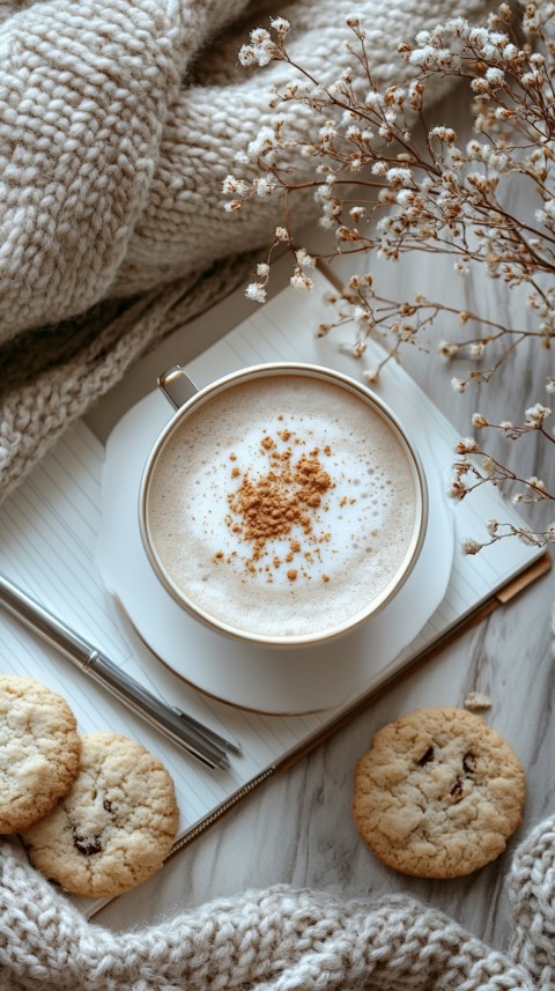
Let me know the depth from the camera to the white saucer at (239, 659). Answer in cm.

Roughly 59.4 cm.

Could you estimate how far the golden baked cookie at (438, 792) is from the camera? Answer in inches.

23.5 in.

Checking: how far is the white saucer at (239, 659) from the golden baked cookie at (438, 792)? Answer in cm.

Around 9.3 cm, point to point.

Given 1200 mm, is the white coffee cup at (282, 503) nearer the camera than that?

yes

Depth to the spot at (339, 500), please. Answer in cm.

About 57.3 cm.

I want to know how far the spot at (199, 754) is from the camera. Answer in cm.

The spot at (199, 754) sits about 59.6 cm away.

